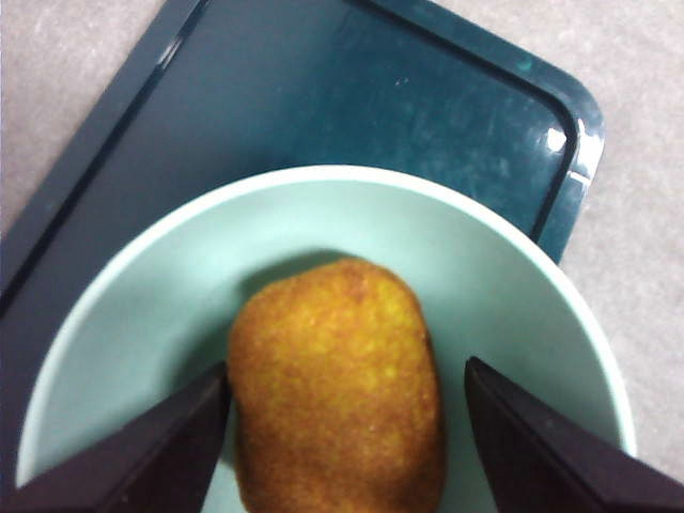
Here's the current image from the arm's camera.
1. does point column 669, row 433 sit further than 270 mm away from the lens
No.
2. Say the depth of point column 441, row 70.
About 185 mm.
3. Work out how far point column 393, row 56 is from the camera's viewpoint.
About 184 mm.
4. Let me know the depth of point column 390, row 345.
About 115 mm.
